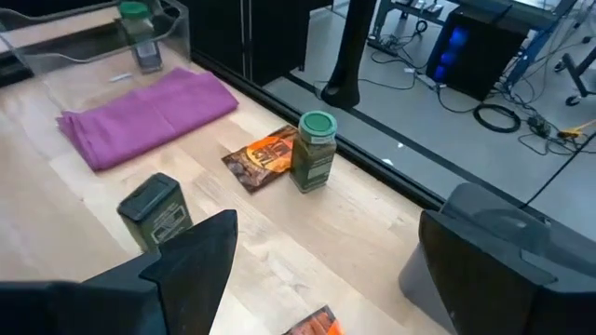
How wide does the hand have to open to take the green-lidded jar at pixel column 315, row 145?
[A] 0.111 metres
[B] 0.051 metres
Answer: [B] 0.051 metres
